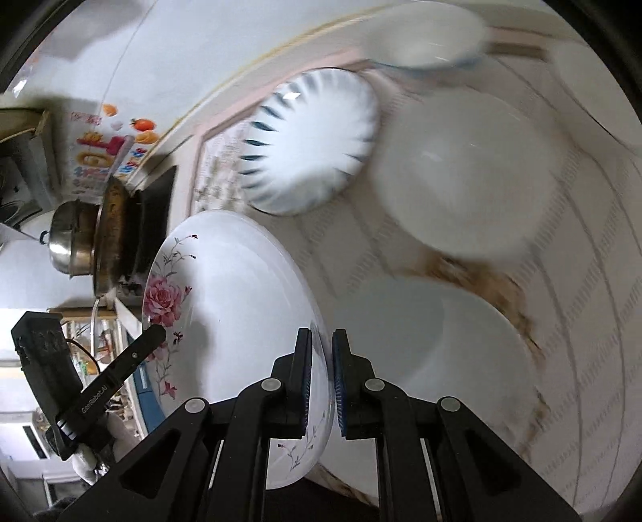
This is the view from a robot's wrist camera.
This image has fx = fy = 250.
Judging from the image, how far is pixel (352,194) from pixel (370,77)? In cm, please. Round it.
14 cm.
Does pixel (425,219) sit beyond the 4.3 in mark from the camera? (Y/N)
Y.
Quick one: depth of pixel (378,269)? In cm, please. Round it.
20 cm.
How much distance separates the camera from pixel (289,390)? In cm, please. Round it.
8 cm.
